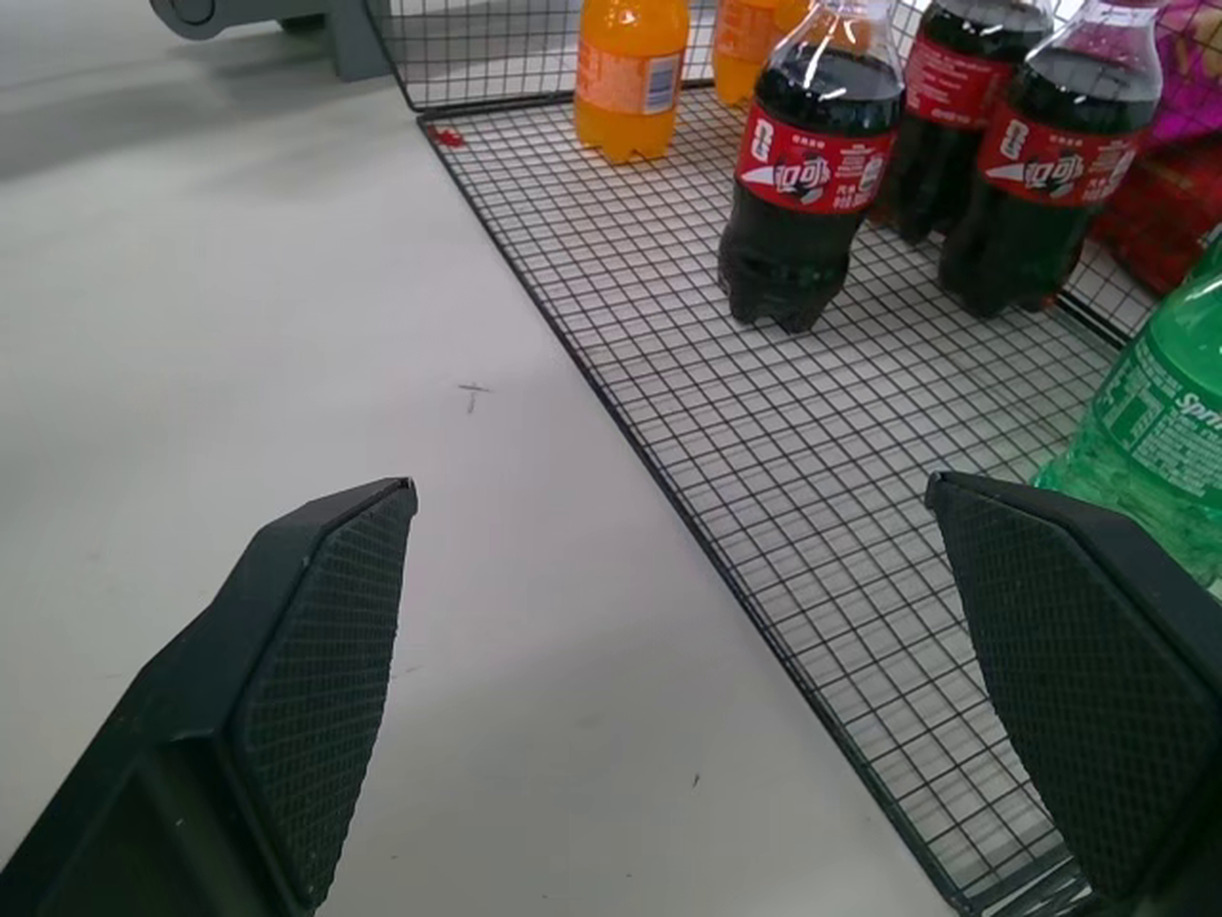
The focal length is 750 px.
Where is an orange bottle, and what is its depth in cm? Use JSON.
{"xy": [634, 39], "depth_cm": 39.5}
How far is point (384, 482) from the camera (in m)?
0.099
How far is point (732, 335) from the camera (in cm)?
35.5
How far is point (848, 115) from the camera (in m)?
0.285
